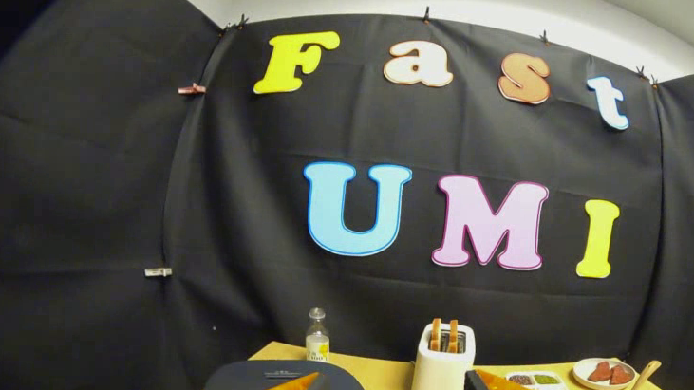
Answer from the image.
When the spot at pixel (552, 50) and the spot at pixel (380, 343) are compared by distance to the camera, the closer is the spot at pixel (380, 343).
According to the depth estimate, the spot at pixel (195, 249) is 0.943 meters from the camera.
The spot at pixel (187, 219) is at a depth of 0.967 meters.
